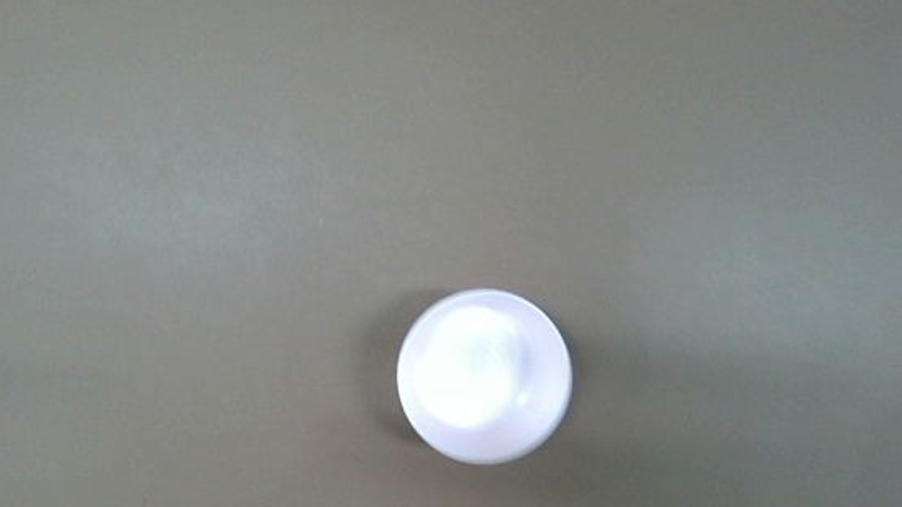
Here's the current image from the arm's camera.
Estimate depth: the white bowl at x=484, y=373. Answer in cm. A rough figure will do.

It's about 47 centimeters away.

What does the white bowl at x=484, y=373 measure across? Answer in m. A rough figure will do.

0.12 meters, roughly.

